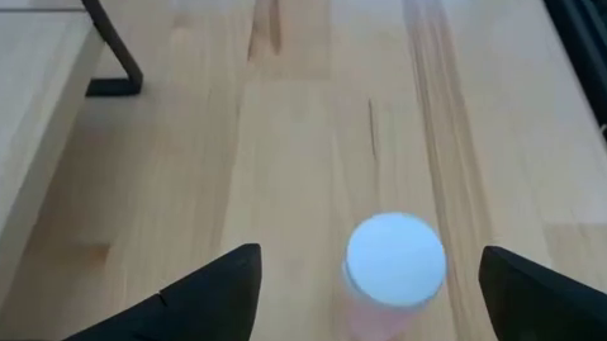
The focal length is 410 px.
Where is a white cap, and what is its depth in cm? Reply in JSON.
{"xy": [394, 257], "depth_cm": 10.9}
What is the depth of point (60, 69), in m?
0.165
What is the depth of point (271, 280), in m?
0.167
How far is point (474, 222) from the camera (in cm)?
18.4
